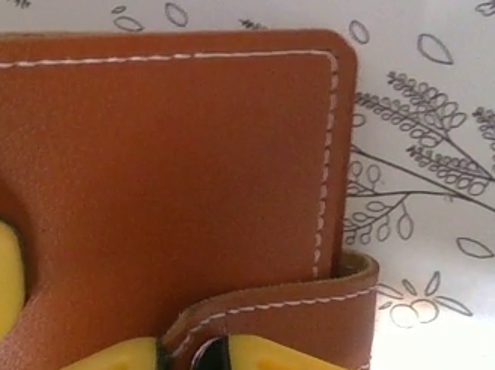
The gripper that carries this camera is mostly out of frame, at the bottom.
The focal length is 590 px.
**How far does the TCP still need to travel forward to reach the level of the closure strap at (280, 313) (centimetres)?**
0.6 cm

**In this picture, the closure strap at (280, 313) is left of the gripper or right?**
Right

